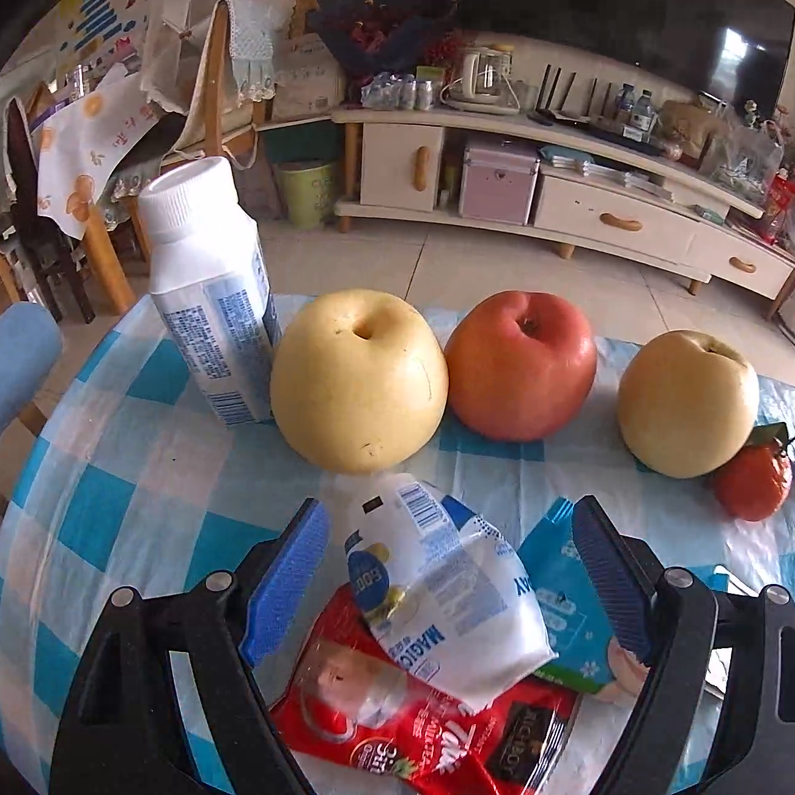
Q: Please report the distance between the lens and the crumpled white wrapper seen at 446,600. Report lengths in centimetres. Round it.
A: It's 11 centimetres away.
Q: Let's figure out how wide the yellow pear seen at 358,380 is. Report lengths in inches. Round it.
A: Somewhere near 3 inches.
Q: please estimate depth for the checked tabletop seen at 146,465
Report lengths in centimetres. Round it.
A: It's roughly 16 centimetres from the lens.
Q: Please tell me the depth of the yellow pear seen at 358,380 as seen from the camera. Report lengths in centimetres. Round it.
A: I'd estimate 13 centimetres.
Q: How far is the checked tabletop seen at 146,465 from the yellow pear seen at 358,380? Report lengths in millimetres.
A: About 152 millimetres, straight-line.
